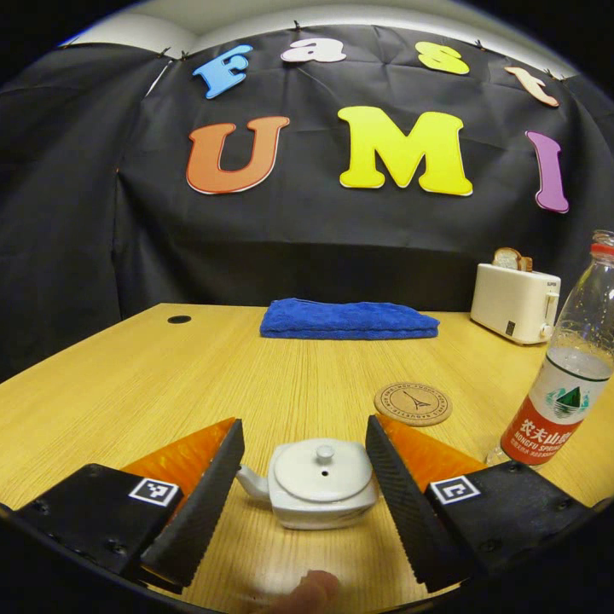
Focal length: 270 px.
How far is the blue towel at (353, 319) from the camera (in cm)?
51.4
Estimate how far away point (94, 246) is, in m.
0.625
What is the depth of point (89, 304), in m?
0.638
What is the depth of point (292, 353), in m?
0.414
